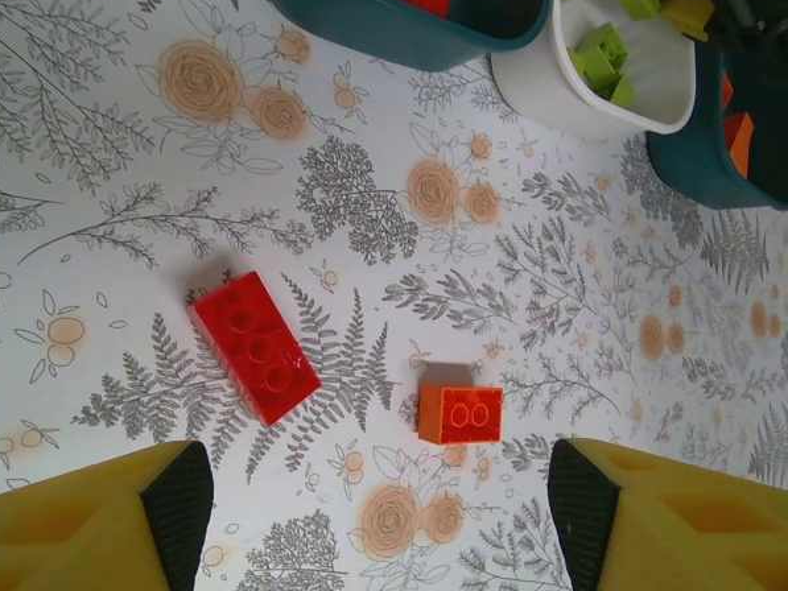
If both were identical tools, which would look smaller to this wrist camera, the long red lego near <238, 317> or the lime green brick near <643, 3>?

the lime green brick

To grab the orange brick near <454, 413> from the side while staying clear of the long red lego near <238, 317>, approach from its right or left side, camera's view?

right

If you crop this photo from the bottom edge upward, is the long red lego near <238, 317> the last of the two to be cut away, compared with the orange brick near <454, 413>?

yes

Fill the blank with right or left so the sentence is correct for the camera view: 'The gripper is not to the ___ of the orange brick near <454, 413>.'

right

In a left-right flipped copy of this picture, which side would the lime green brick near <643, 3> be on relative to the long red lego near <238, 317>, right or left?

left

